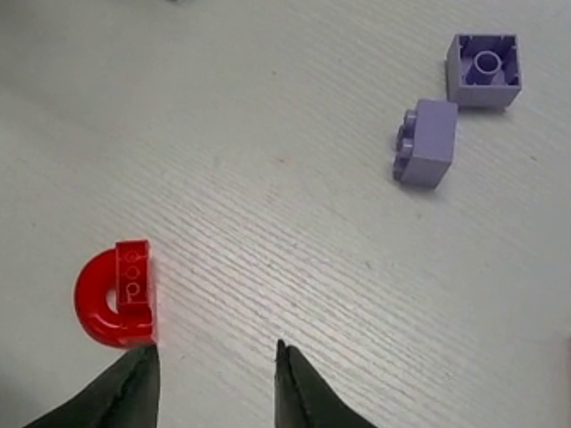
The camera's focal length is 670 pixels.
**Question:** Tell me whether the glossy red arch @ column 116, row 295 is left or right of the end effector.
**Answer:** Left, that's it.

**Question:** What is the distance between the camera and the glossy red arch @ column 116, row 295?
**Answer:** Maybe 31.9 centimetres.

